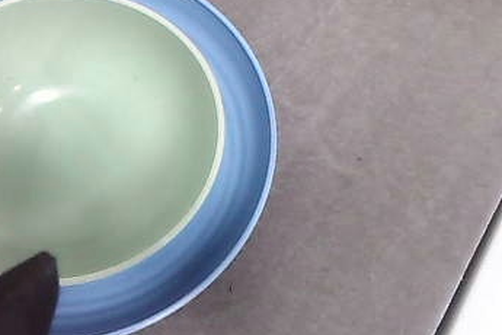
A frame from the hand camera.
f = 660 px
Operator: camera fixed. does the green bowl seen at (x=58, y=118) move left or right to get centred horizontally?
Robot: Right
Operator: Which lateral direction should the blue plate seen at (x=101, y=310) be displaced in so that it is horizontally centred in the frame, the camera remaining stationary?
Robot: Right
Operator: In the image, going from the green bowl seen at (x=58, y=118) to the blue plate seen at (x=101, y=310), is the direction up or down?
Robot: Down
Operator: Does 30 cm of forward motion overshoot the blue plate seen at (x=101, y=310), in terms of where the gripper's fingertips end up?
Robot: Yes
